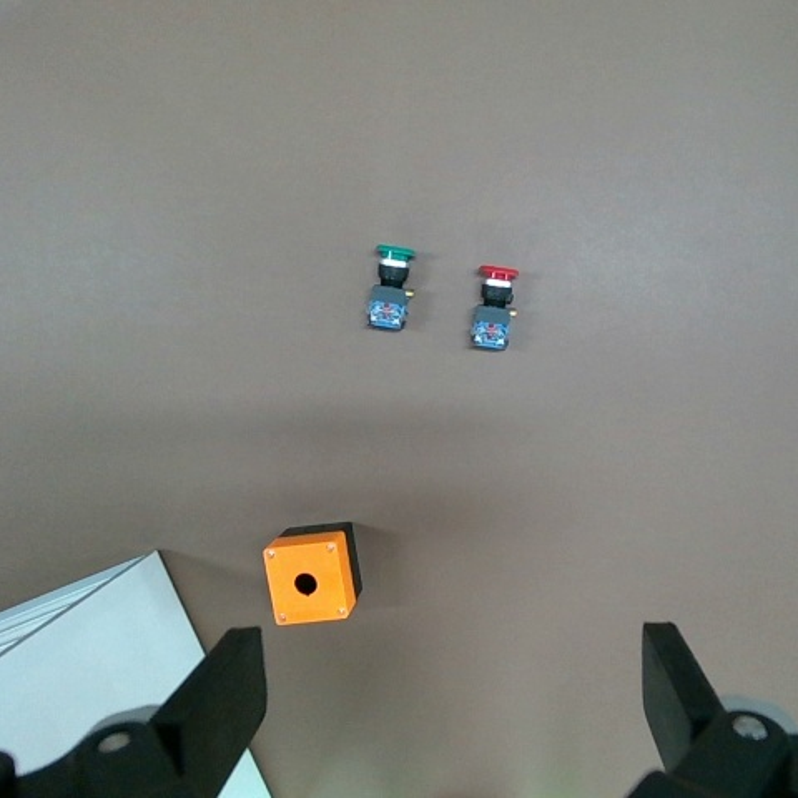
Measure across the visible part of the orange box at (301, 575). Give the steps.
Physical span: about 8.4 cm
Endpoints: (269, 581), (357, 567)
Span in the image = sqrt((357 - 269)^2 + (581 - 567)^2) = 89 px
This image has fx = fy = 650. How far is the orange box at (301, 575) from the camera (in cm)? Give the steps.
Distance from the camera = focal length * physical span / span in the image = 650 * 8.4 / 89 = 61.3 cm
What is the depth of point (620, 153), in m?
0.616
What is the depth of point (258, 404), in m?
0.658
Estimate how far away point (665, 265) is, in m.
0.629
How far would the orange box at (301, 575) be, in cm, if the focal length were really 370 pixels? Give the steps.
Distance from the camera = focal length * physical span / span in the image = 370 * 8.4 / 89 = 34.9 cm
